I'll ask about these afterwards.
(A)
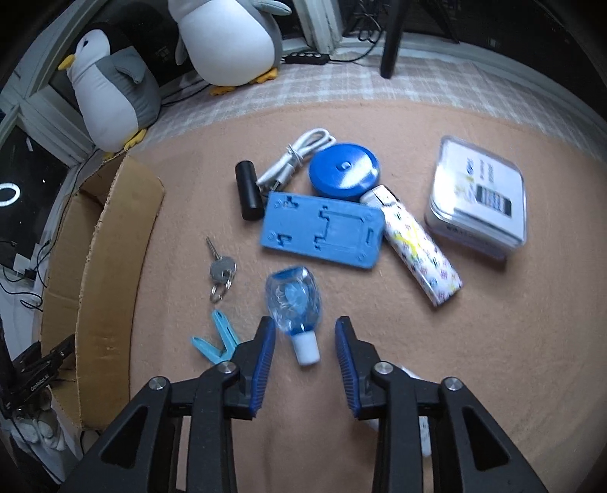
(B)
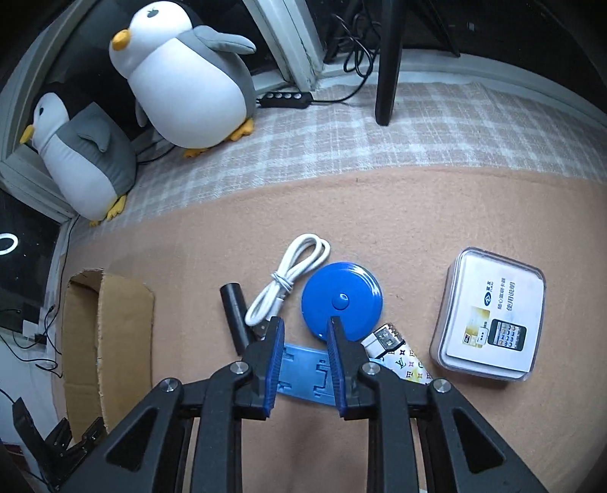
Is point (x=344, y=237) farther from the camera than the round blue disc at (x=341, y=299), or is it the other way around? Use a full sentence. Of point (x=344, y=237) and the round blue disc at (x=341, y=299), the more remote from the camera is point (x=344, y=237).
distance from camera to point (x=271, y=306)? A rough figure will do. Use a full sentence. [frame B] The distance between the camera and point (x=271, y=306) comes out to 148 mm.
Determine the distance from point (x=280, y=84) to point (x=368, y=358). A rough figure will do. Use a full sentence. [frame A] A string stretched from point (x=280, y=84) to point (x=368, y=358) would measure 312 mm.
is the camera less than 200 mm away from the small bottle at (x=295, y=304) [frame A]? Yes
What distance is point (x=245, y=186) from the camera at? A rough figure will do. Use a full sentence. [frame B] The image puts point (x=245, y=186) at a depth of 212 mm.
